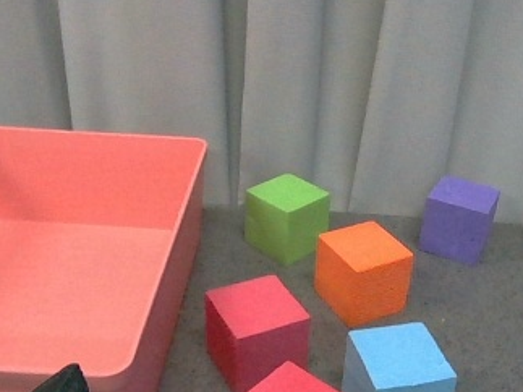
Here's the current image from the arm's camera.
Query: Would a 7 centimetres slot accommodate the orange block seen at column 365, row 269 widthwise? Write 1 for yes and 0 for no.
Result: 0
